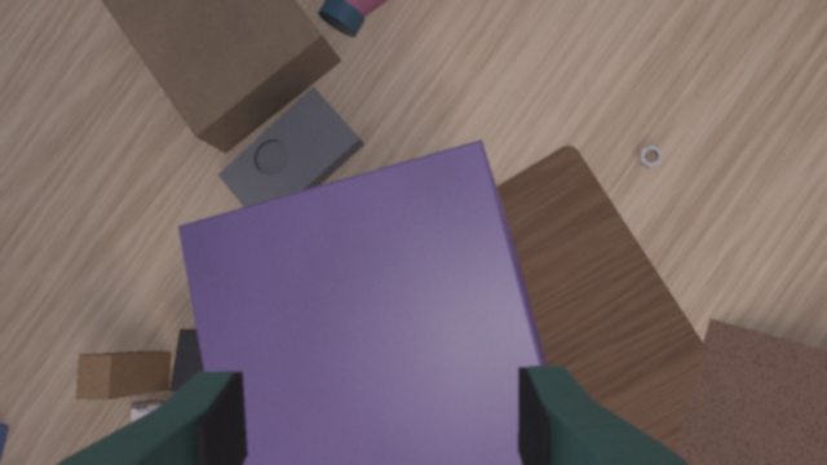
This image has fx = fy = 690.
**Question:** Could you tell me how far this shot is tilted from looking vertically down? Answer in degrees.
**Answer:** 13 deg

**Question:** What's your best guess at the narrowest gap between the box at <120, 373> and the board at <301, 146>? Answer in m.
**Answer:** 0.109 m

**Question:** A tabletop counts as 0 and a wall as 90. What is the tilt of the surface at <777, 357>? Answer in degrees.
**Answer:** 26 deg

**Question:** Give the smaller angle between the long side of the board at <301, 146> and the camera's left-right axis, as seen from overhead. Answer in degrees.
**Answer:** 41 deg

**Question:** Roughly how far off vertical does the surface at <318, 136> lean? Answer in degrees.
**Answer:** 90 deg

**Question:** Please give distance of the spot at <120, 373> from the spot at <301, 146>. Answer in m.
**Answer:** 0.187 m

